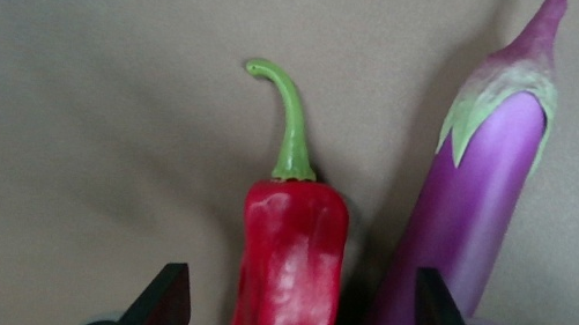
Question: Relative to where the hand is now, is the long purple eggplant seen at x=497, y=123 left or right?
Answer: Right

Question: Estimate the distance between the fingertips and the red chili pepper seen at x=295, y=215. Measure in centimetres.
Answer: 3.6 centimetres

